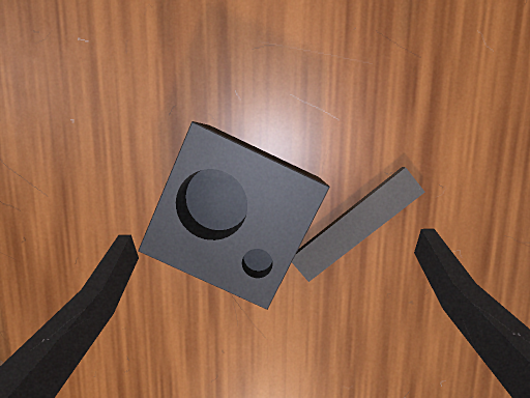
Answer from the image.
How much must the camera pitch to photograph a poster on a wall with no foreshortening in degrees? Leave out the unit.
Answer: 80
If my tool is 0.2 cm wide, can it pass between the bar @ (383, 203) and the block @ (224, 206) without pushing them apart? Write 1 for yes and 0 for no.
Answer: 1
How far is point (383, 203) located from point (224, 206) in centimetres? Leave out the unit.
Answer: 7.9
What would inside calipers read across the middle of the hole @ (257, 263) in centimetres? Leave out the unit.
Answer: 1.3
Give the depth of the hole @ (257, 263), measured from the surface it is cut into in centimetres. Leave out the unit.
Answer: 0.8
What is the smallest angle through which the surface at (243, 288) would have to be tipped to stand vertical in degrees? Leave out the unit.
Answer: 90
